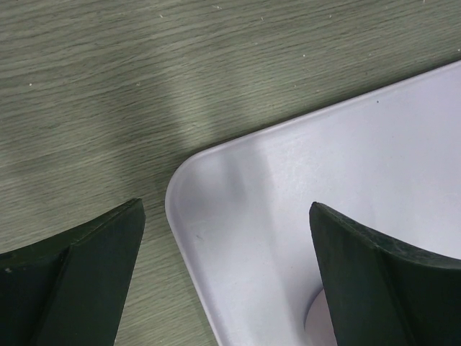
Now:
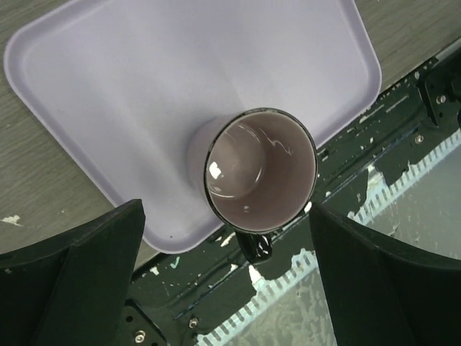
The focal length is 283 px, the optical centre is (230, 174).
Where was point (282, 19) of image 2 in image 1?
[449, 176]
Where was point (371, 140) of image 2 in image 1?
out of view
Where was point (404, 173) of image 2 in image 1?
out of view
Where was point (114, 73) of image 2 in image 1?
[267, 206]
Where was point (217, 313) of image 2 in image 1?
out of view
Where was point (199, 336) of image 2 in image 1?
out of view
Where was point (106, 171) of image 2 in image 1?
[222, 306]
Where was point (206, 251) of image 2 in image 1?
out of view
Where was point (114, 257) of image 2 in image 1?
on the gripper
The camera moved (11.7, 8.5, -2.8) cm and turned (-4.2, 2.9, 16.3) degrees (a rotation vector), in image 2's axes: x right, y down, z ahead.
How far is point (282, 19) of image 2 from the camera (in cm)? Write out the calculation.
Match in image 1: (449, 176)
Lens distortion: small
Without the rotation = (449, 176) rotated by (4.2, -2.9, -16.3) degrees = (418, 98)
Shift in x = 418 - 282 = 136 px
Pixels from centre = 418 - 230 = 188 px
Depth = (focal length * move right - pixels from centre * move ahead) / shift = (283 * 11.7 - 188 * (-2.8)) / 136 = (3311.1 - (-526.4)) / 136 = 3837.5 / 136 = 28.2 cm
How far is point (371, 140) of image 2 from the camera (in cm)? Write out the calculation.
Match in image 1: out of view, so can't triangulate
Depth: about 33.7 cm
